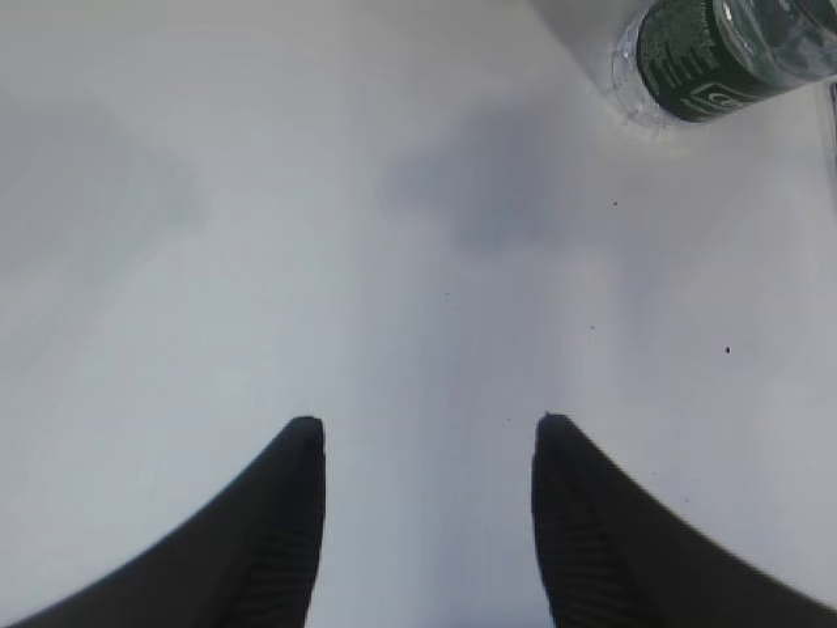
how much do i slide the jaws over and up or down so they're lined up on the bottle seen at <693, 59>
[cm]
10 cm right / 7 cm up

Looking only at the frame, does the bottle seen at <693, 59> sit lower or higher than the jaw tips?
higher

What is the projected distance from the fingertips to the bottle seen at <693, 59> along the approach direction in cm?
16 cm

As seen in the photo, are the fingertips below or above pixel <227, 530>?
above

